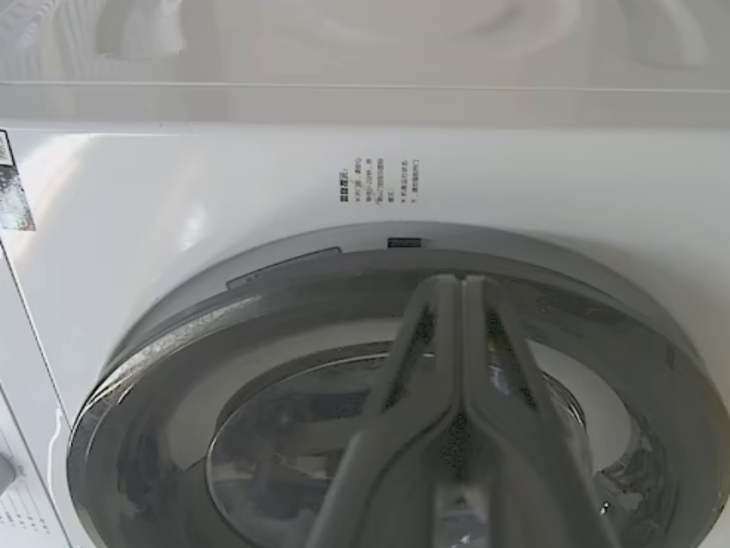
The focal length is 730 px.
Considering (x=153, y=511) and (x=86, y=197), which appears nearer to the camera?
(x=86, y=197)

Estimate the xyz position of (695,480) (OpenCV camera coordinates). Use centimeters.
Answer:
(22.0, 13.7, 47.5)

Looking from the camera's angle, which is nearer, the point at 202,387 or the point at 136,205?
the point at 136,205

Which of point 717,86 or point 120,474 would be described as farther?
point 120,474

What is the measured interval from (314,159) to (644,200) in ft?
0.607

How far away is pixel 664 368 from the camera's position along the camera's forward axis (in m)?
0.411

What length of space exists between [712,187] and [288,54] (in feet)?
0.854

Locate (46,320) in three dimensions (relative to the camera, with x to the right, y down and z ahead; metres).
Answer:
(-0.190, 0.027, 0.466)

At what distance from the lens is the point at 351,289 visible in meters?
0.387

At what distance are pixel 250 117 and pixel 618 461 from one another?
0.349m

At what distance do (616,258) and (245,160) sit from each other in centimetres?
22.1

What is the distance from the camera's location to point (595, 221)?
1.319 feet

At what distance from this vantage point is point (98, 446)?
1.543 feet

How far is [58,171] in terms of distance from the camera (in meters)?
0.396

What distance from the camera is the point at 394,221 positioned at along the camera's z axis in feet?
1.340

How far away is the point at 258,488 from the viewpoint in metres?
0.562

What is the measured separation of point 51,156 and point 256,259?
12.0 centimetres

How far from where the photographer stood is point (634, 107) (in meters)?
0.381

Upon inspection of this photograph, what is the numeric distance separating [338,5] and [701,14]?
26.0cm

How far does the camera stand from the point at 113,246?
0.427 m

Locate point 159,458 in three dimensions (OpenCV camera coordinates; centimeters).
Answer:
(-12.9, 11.8, 50.3)
